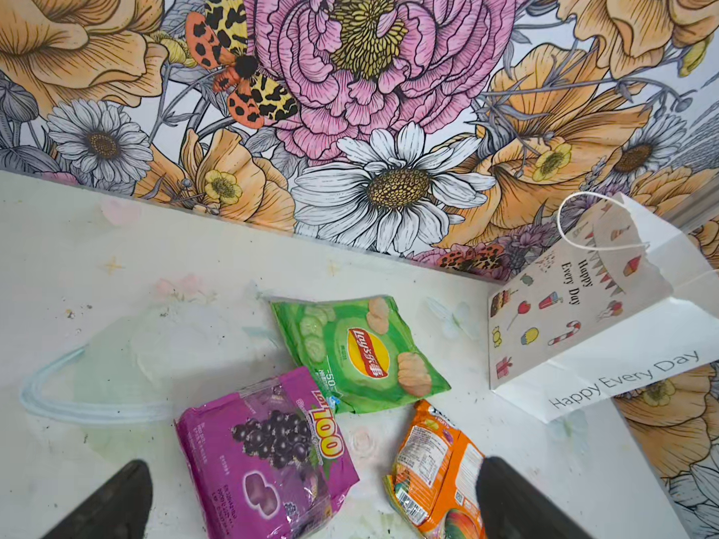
Given the magenta packet located at 267,456 and the orange-white packet located at 430,483, the object more distant from the gripper's fingertips is the orange-white packet.
The position of the magenta packet located at 267,456, relative to the green packet located at 351,340 in the camera's left/right, up/down and forward/back directions, is 4 in to the left, 3 in down and 7 in back.
